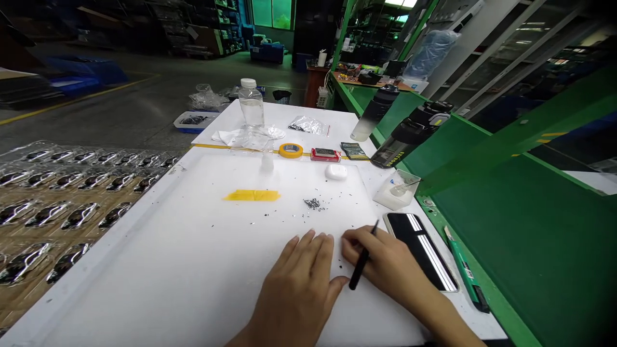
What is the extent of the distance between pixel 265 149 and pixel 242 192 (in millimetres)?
206

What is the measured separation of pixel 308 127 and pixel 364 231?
501mm

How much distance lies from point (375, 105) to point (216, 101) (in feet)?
7.22

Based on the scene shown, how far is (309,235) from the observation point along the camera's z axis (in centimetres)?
24.7

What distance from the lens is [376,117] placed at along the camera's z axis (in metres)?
0.48

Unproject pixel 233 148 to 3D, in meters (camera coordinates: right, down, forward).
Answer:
(-0.206, -0.097, 0.444)

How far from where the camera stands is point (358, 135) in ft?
1.81

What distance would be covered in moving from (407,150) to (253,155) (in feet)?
1.36

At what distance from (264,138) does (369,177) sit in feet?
1.20

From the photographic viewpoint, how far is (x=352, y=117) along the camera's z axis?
0.72 meters

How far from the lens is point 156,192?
31.8 centimetres

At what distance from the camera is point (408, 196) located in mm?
334

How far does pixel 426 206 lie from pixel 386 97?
1.331 feet

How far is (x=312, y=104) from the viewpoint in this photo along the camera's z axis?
69.16 inches

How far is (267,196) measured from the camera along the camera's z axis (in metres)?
0.31

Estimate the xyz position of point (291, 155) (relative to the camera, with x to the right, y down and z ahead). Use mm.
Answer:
(-35, -66, 442)

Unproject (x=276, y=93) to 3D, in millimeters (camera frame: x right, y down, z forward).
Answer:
(-357, -1400, 1998)

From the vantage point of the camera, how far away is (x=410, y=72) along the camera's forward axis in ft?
4.66
